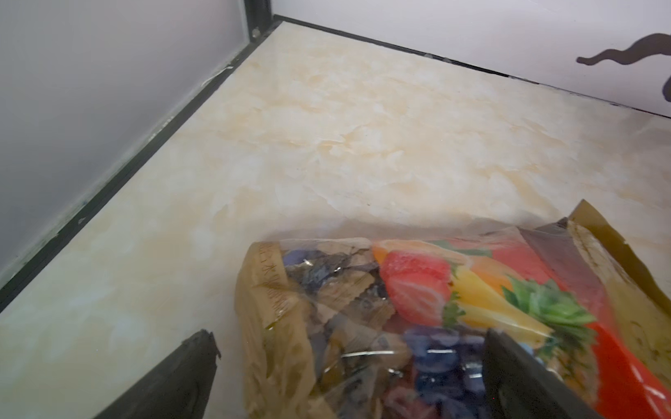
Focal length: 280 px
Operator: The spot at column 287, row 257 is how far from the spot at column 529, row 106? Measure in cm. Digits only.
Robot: 34.7
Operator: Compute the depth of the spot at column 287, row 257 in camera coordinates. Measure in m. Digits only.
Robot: 0.147
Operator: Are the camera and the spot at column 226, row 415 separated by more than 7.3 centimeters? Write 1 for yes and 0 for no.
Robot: 1
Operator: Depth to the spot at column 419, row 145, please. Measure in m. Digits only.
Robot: 0.264
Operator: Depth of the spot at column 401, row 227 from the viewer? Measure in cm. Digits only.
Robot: 21.2
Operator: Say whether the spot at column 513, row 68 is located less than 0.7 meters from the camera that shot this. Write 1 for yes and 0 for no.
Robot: 1
